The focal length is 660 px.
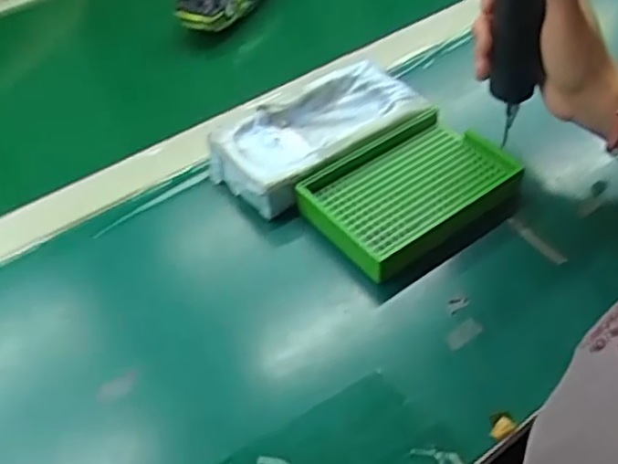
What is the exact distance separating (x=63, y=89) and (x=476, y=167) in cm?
74.1

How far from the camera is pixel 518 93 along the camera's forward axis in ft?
1.541

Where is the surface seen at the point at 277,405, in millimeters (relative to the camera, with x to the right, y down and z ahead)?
(-35, 191, 729)

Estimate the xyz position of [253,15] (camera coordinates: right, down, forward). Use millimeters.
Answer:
(-55, -216, 659)

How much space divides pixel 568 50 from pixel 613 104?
47mm

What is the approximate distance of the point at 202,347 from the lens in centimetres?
64.0

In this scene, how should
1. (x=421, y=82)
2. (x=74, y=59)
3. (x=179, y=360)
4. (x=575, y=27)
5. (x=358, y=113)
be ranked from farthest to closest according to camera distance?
(x=74, y=59) → (x=179, y=360) → (x=421, y=82) → (x=358, y=113) → (x=575, y=27)

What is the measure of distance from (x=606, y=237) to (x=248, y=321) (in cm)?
34.6

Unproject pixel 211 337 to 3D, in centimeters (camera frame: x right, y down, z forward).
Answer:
(-9.4, 10.2, 64.0)

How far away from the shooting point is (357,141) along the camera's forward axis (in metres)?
0.477

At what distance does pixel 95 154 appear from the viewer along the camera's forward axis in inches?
51.16

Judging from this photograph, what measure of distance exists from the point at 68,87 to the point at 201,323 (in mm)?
555

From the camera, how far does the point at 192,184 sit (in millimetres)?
500

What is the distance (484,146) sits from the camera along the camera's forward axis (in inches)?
19.42

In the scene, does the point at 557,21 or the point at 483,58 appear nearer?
the point at 557,21

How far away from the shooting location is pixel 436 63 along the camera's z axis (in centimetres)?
58.3

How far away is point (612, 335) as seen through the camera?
0.267 m

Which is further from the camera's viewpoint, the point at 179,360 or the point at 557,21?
the point at 179,360

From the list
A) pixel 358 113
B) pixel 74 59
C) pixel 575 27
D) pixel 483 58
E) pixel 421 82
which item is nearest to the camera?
pixel 575 27

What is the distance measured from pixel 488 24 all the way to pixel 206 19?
26.2cm

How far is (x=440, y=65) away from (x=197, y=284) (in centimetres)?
28.9

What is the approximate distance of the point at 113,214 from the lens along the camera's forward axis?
0.475m

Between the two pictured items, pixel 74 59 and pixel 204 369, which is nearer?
pixel 204 369
